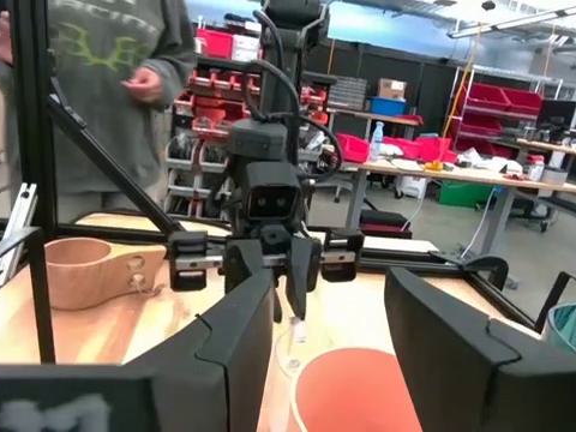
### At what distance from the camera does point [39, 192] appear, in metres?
0.57 meters

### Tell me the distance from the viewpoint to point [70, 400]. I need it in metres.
0.04 meters

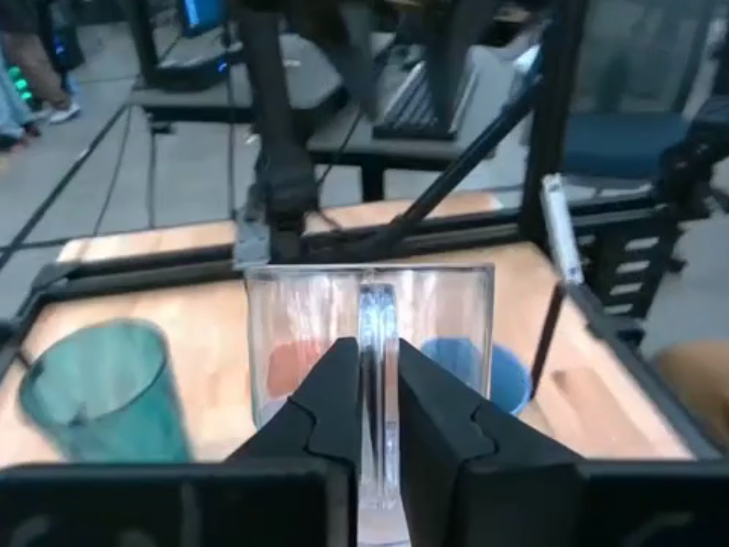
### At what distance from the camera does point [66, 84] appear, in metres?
4.17 meters

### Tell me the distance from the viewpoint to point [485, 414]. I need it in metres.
0.07 meters

